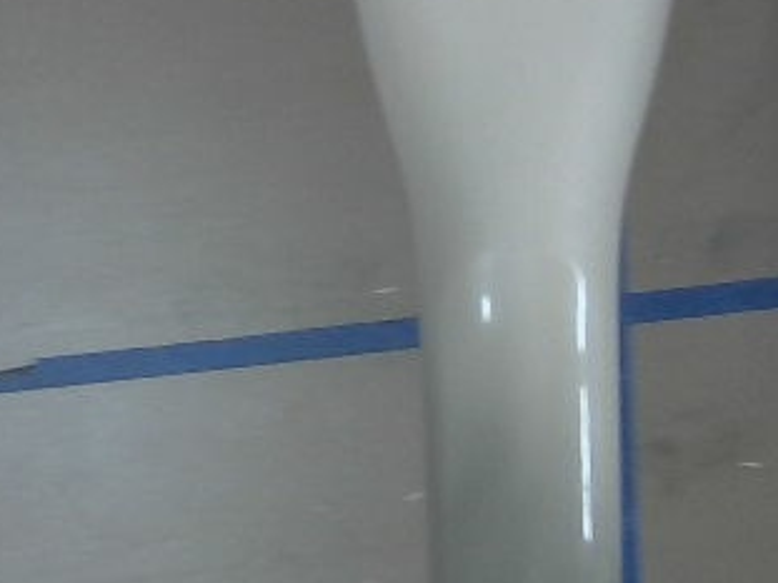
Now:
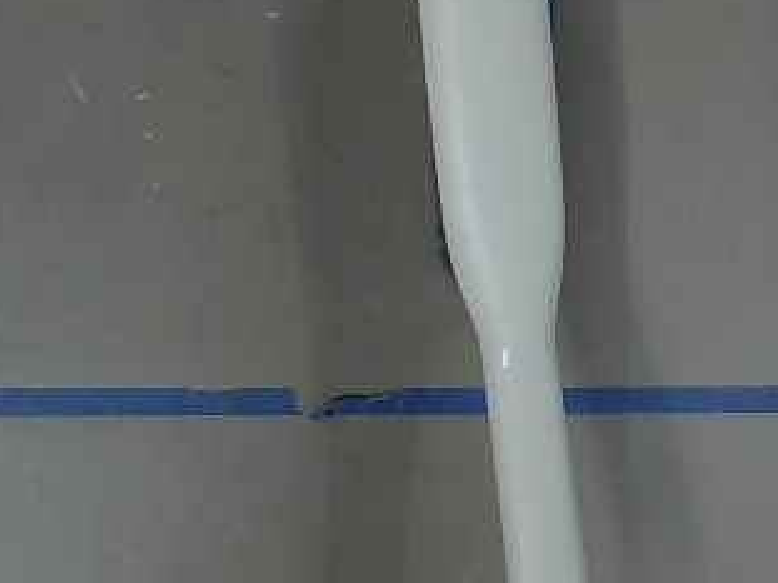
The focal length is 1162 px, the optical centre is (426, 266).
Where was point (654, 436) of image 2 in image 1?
out of view
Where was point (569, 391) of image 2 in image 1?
out of view
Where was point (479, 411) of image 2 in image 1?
out of view
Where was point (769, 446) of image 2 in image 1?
out of view
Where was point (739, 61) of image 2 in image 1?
out of view
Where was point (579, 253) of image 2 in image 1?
out of view
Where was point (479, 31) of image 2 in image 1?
out of view
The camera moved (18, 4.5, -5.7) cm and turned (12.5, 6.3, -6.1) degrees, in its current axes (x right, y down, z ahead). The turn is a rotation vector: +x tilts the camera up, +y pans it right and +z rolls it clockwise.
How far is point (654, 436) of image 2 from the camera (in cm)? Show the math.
Match in image 1: out of view, so can't triangulate
Estimated depth ≈ 42.1 cm
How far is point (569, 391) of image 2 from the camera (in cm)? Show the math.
Match in image 1: out of view, so can't triangulate
Estimated depth ≈ 41.6 cm
